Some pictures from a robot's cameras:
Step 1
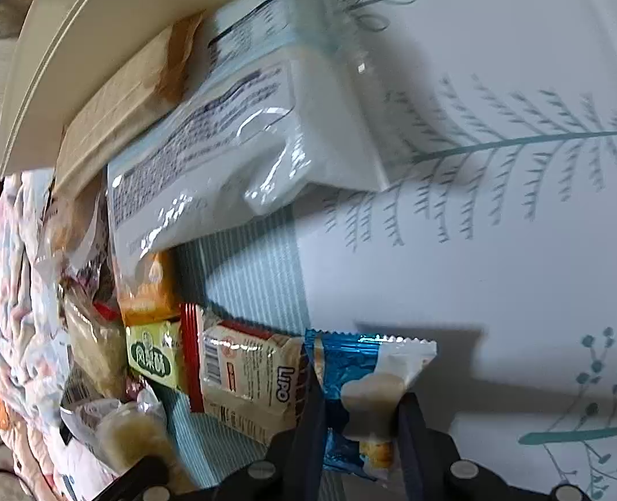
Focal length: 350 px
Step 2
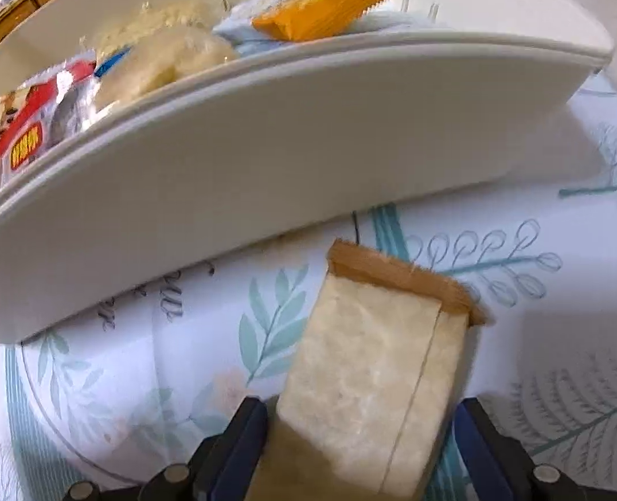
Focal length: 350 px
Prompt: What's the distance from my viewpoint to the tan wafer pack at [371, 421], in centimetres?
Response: approximately 10.2 centimeters

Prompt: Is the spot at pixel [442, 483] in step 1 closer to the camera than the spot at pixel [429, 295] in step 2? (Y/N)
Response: Y

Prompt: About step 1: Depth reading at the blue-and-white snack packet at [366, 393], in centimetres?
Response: approximately 10.7 centimeters

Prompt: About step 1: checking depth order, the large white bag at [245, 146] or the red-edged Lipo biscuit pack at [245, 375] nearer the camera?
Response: the large white bag

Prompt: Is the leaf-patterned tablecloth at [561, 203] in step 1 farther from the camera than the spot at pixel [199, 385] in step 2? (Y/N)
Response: N

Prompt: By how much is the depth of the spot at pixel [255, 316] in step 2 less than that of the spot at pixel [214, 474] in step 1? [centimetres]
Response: 7.2 centimeters

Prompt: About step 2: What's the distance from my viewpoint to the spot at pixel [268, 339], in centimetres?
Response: approximately 12.6 centimeters

